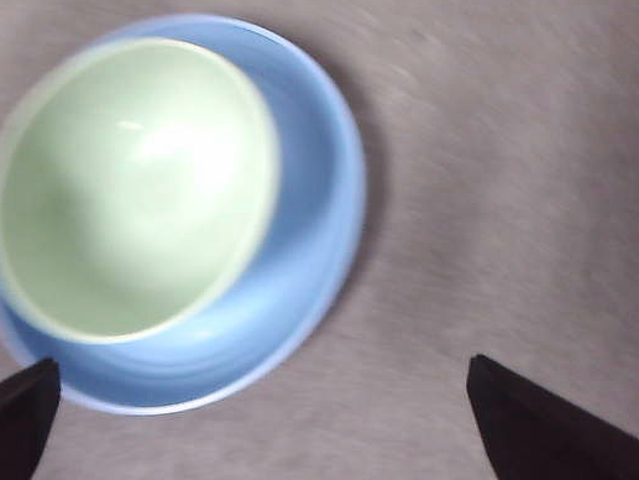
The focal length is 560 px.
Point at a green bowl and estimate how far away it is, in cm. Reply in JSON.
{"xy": [131, 186], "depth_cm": 29.8}
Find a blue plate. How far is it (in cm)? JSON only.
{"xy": [197, 363], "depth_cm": 27.7}
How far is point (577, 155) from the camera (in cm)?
25.3
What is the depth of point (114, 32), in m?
0.331
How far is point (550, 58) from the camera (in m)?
0.265
